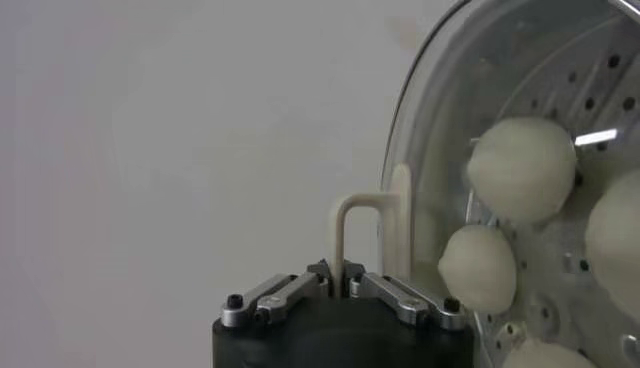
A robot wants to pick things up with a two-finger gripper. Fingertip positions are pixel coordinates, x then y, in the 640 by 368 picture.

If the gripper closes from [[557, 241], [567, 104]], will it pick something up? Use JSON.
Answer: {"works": false, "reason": "slips"}

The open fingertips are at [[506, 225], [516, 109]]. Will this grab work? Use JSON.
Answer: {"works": true}

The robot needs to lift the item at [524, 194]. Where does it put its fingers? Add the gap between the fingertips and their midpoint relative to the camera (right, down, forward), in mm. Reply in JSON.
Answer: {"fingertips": [[523, 231], [526, 106]], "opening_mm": 87, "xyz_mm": [143, -11, 229]}

